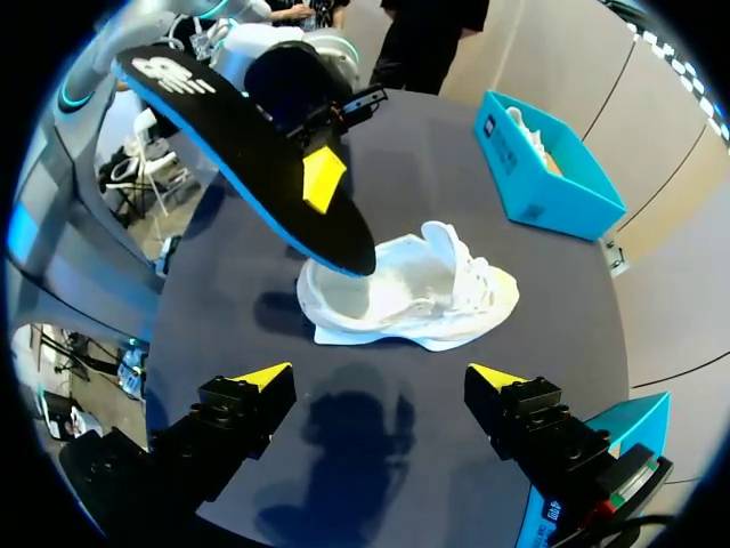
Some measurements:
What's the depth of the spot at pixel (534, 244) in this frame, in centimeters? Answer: About 40.2 cm
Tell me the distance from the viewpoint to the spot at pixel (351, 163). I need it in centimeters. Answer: About 44.5 cm
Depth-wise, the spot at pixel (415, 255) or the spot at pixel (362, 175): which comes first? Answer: The spot at pixel (415, 255)
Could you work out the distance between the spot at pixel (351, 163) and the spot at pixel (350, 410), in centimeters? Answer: About 43.7 cm
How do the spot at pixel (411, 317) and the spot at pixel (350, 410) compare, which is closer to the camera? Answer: The spot at pixel (411, 317)
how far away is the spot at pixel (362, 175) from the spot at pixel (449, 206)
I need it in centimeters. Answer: About 17.7 cm
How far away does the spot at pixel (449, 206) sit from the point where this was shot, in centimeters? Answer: About 41.6 cm
